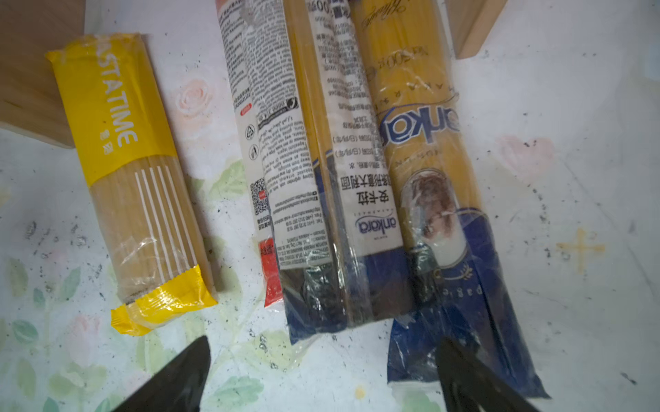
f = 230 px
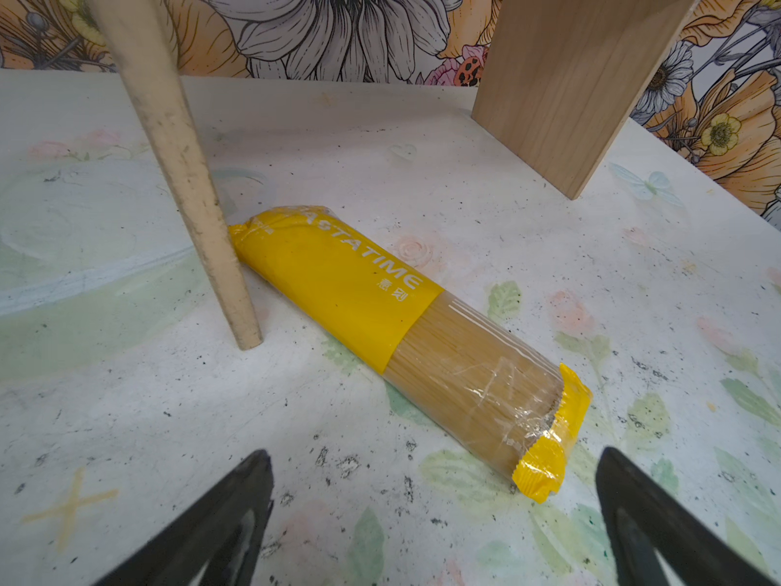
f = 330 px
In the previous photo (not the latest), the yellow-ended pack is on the left.
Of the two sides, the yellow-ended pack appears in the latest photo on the right.
